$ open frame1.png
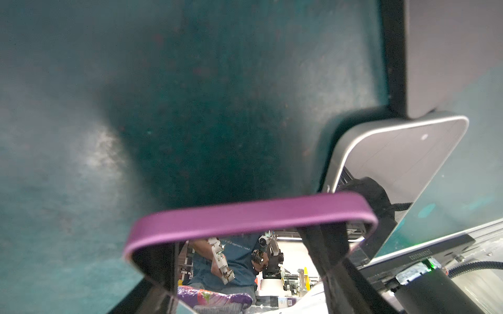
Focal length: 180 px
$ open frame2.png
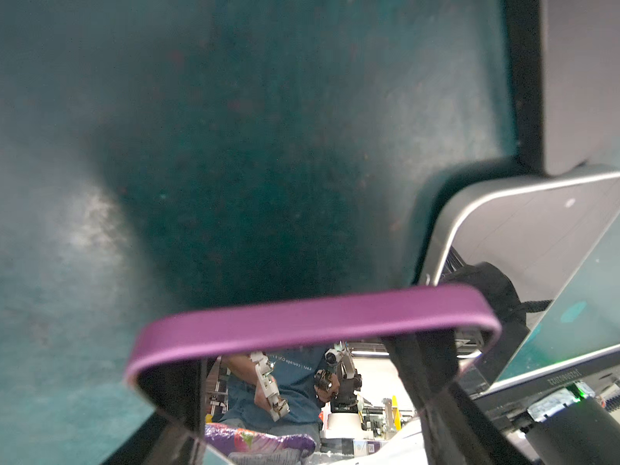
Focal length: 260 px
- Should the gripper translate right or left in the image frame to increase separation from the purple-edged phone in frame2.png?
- Right.
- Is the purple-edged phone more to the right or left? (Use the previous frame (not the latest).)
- Left.
